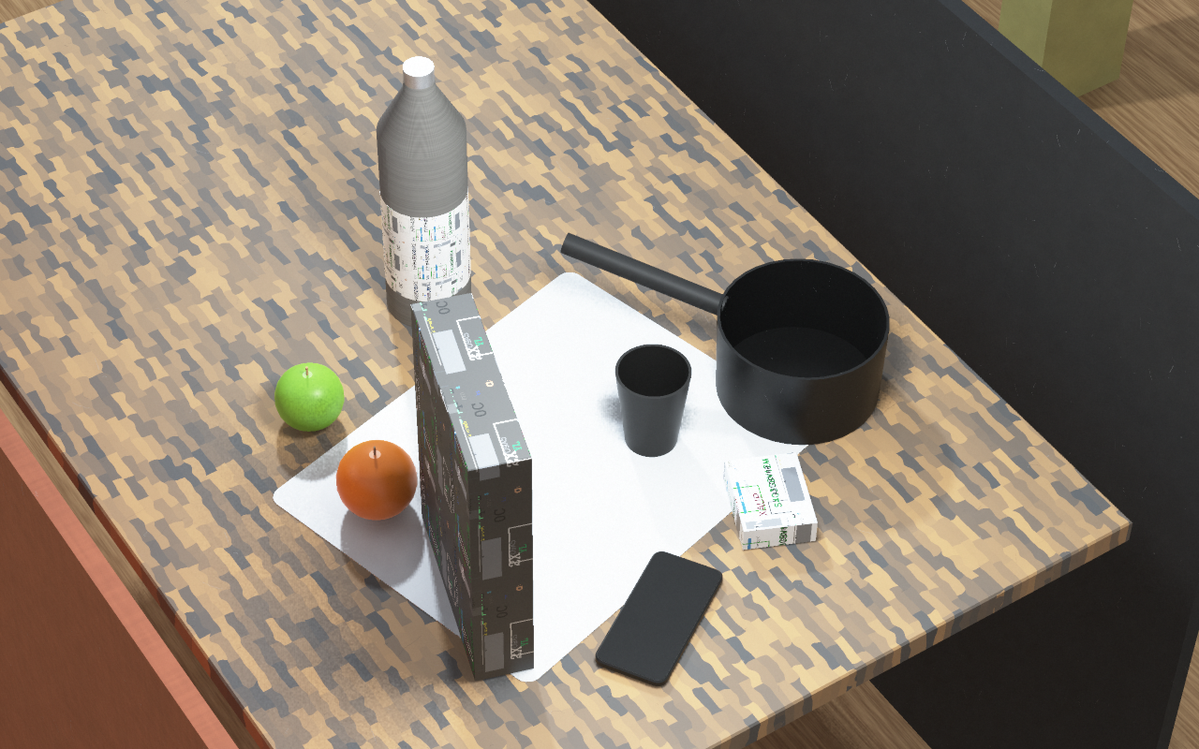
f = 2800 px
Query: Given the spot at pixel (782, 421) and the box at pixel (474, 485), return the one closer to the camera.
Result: box at pixel (474, 485)
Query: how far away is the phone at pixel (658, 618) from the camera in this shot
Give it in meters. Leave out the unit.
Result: 2.59
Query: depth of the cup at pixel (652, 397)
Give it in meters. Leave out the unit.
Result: 2.67
